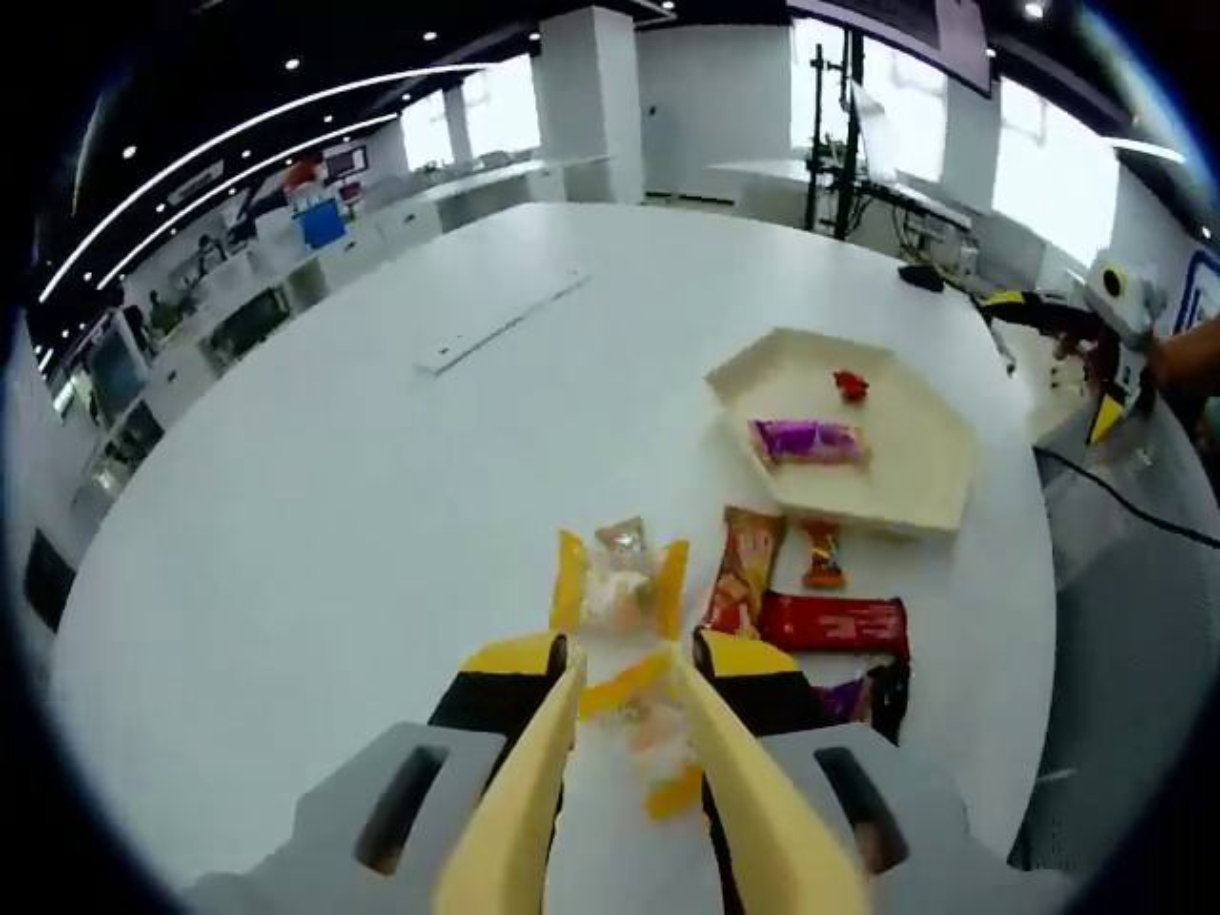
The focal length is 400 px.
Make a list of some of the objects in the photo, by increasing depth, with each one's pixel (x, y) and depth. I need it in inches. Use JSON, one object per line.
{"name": "dark purple candy wrapper", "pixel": [879, 700], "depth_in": 5.4}
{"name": "red candy bar", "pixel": [790, 622], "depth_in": 6.7}
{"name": "orange brown snack packet", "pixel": [826, 570], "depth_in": 7.7}
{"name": "orange brown snack packet", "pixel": [753, 538], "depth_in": 8.1}
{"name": "cream hexagonal tray", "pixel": [919, 471], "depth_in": 9.4}
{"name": "purple candy bar", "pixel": [782, 441], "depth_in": 9.6}
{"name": "small red candy", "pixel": [853, 387], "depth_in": 10.9}

